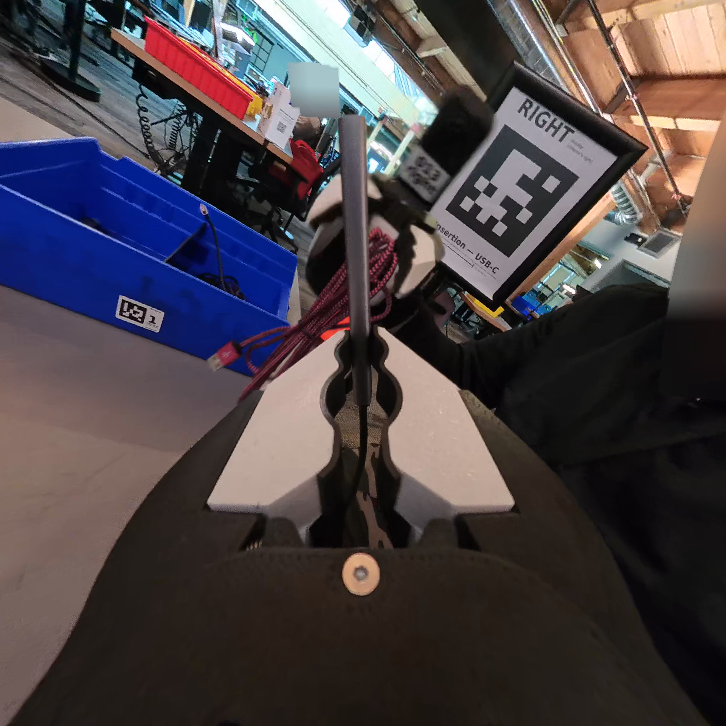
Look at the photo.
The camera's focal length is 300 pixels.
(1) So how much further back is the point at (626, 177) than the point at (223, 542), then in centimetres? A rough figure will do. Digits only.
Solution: 408
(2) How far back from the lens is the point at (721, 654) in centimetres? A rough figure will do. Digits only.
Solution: 21
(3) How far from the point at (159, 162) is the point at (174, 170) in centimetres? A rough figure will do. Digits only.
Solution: 43
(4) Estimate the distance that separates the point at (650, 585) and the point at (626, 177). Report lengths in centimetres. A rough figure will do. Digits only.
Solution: 580
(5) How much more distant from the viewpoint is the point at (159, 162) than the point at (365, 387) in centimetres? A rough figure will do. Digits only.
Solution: 197
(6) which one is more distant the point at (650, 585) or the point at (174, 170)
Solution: point at (174, 170)
